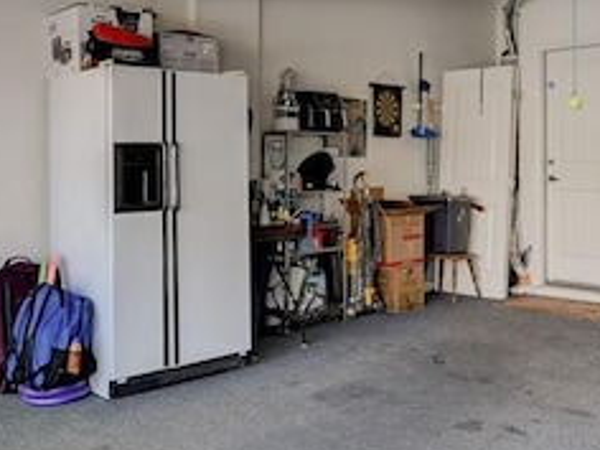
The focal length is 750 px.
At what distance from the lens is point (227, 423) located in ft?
12.4

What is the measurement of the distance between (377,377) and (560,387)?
1.05 meters

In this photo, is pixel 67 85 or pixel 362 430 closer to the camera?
pixel 362 430

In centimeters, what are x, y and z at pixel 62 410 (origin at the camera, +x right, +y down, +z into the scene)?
(-123, 97, 406)

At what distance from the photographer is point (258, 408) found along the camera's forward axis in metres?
4.00

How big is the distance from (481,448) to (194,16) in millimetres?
3511

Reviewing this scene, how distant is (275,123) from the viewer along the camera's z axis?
227 inches

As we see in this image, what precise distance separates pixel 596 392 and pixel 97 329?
2788 millimetres

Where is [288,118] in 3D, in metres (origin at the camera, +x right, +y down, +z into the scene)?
(-0.07, -0.82, 5.71)

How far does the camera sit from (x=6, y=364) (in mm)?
4273

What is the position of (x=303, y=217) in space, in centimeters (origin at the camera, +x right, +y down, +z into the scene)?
(5, -7, 582)

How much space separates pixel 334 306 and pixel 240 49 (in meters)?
2.16

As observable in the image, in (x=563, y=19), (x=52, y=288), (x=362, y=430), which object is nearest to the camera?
(x=362, y=430)

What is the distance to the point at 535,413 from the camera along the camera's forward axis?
3.80 m

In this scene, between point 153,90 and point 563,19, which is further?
point 563,19

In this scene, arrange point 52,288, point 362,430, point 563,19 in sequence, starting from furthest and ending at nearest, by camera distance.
point 563,19, point 52,288, point 362,430

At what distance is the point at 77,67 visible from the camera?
14.5 feet

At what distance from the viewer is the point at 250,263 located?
4.99 metres

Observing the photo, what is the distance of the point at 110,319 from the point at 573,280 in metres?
4.47

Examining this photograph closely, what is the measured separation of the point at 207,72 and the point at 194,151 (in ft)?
2.04

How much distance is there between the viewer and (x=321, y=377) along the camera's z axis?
14.8ft

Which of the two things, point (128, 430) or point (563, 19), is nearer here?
point (128, 430)

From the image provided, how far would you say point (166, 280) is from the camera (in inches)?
173
